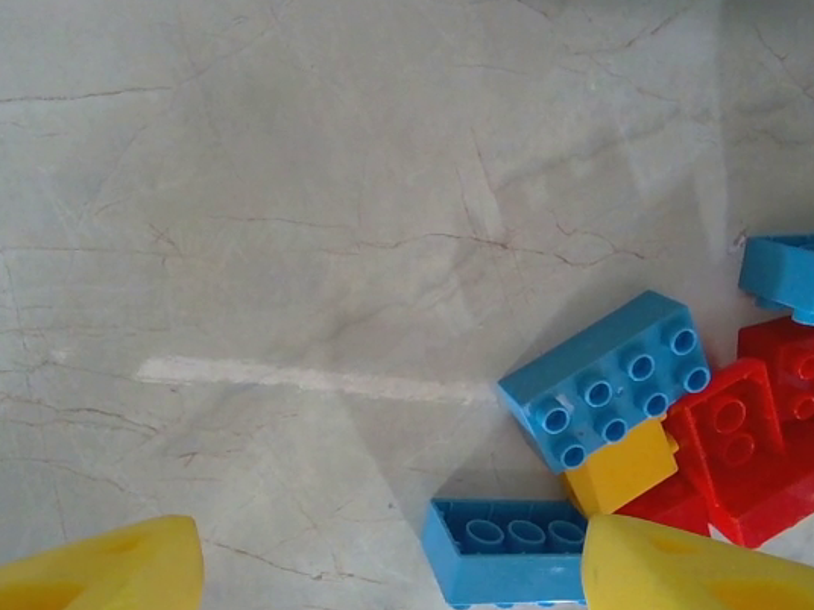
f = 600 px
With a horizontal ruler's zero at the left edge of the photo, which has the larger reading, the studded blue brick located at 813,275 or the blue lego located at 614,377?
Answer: The studded blue brick.
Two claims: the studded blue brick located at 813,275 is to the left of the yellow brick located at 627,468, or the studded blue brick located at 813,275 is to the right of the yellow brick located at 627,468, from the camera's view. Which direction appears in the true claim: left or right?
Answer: Right.
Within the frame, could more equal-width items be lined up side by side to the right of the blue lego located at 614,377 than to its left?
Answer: No.
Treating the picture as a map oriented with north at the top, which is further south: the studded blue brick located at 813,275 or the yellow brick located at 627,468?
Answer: The yellow brick.
